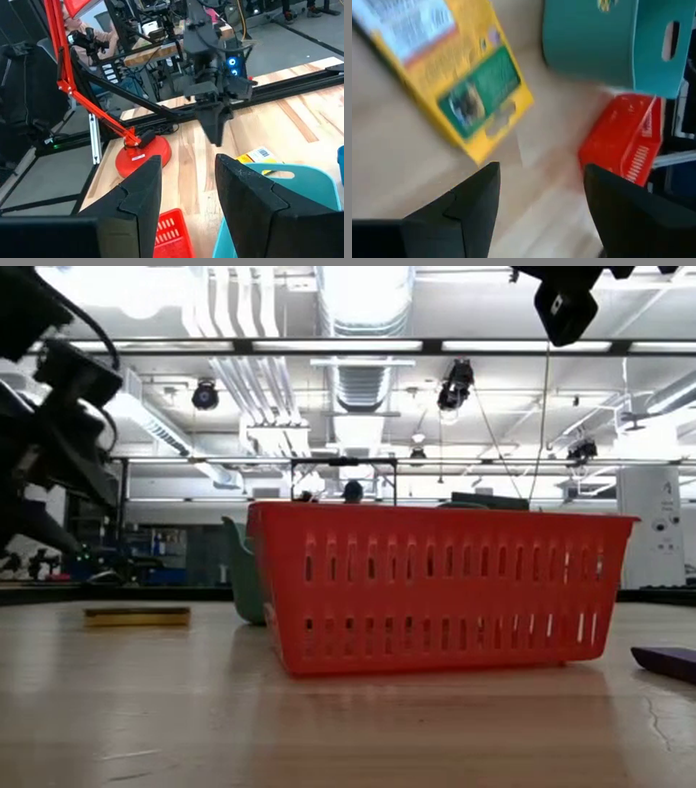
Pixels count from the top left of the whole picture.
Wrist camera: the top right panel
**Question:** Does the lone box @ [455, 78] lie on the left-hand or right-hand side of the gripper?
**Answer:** left

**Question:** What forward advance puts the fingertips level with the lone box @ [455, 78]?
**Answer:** about 3.6 centimetres

